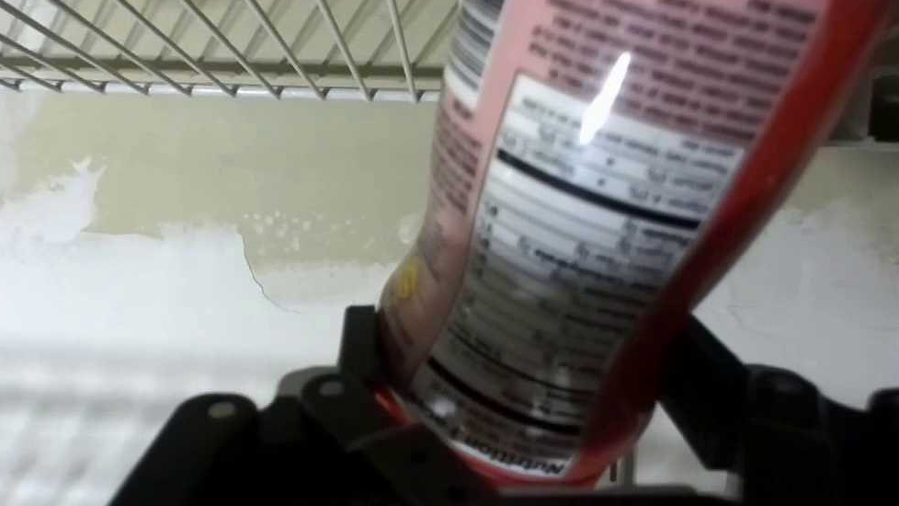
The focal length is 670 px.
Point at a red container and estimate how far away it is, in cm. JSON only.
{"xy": [668, 38], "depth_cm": 8.9}
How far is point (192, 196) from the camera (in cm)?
40.0
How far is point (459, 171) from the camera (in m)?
0.115
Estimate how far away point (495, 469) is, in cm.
13.5
